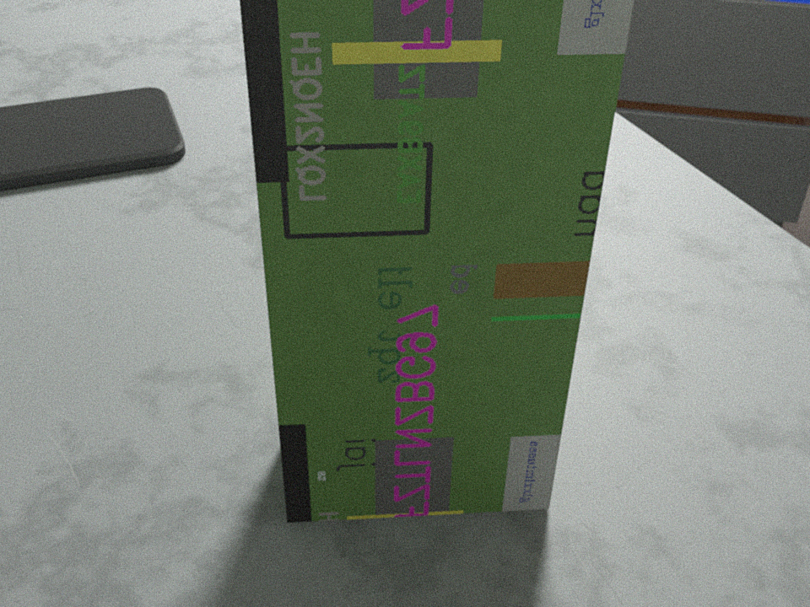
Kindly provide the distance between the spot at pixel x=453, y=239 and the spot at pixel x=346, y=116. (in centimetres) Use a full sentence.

The segment joining the spot at pixel x=453, y=239 and the spot at pixel x=346, y=116 has a length of 4 centimeters.

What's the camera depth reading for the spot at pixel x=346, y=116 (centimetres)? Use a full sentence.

The photo places the spot at pixel x=346, y=116 at a depth of 22 centimeters.

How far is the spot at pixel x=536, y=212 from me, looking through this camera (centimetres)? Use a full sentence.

The distance from the camera to the spot at pixel x=536, y=212 is 24 centimeters.

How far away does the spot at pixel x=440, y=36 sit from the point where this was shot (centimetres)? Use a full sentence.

The spot at pixel x=440, y=36 is at a depth of 21 centimeters.

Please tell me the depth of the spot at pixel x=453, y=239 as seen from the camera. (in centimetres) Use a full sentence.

The camera depth at the spot at pixel x=453, y=239 is 24 centimeters.

